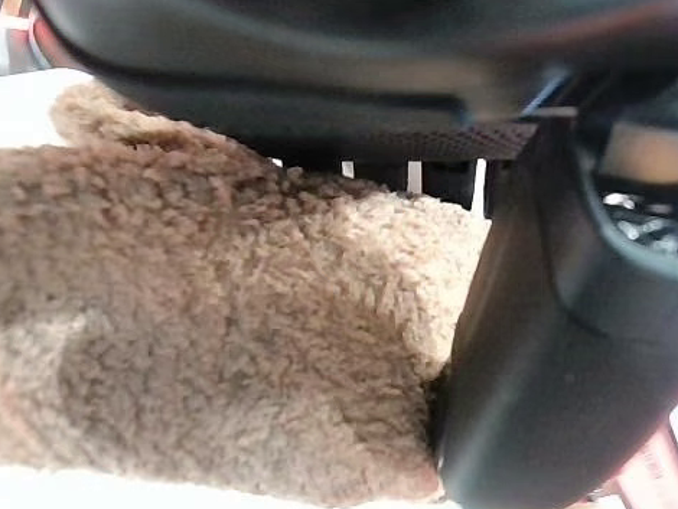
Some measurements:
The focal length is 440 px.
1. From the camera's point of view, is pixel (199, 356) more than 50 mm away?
yes
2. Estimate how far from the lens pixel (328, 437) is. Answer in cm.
It's about 9.3 cm away.
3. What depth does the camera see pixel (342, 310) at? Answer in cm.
Maybe 9.1 cm.
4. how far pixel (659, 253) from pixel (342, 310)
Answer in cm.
About 5.8 cm.
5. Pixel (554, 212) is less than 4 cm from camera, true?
no
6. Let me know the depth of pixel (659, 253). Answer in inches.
Maybe 2.0 in.
